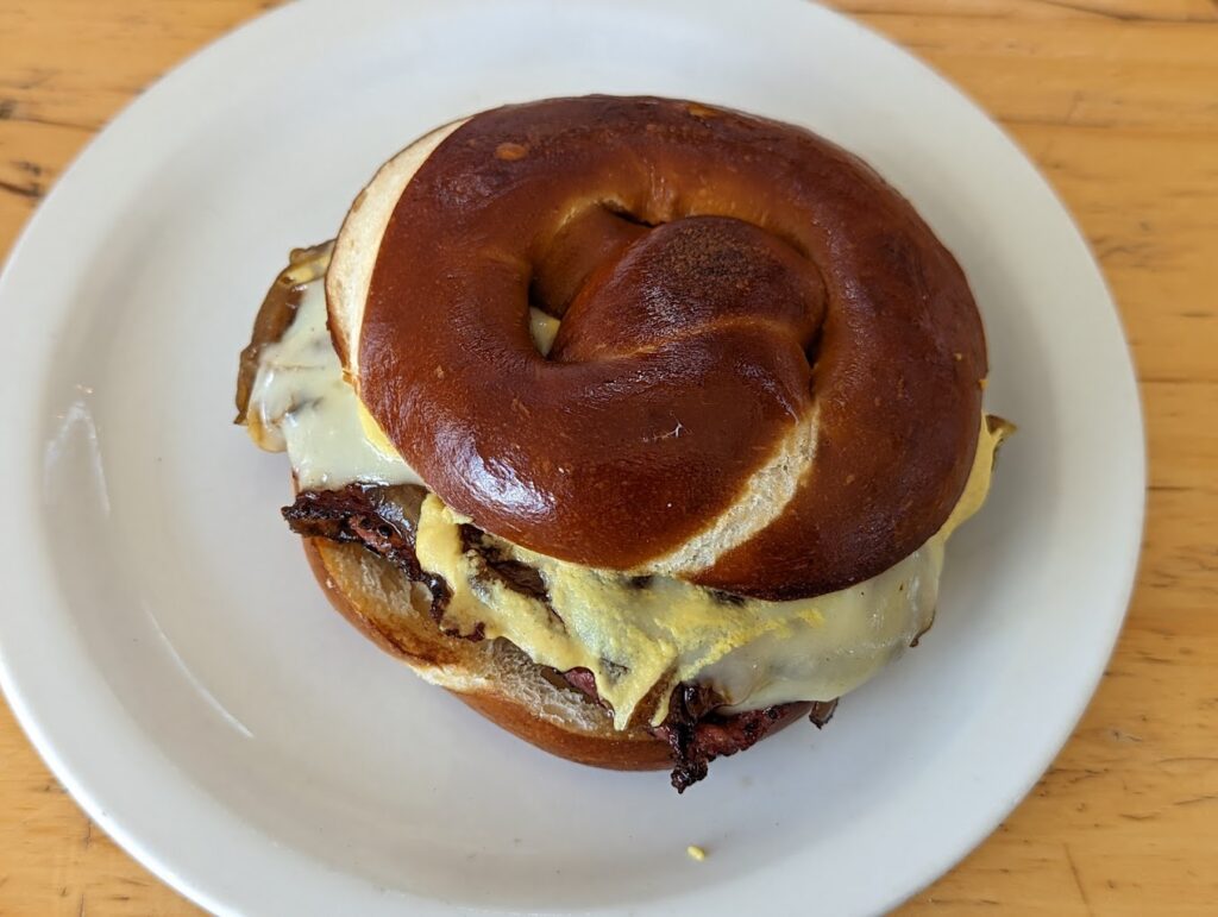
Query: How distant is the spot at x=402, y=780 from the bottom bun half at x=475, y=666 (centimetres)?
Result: 3.0 centimetres.
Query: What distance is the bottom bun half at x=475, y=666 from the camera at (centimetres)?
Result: 25.6 centimetres.
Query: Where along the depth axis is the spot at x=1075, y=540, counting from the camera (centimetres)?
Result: 27.7 centimetres.
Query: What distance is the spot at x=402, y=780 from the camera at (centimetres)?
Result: 26.6 centimetres.
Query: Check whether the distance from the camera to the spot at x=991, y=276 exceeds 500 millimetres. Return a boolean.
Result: False
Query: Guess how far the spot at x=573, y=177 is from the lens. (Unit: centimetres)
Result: 23.9 centimetres.
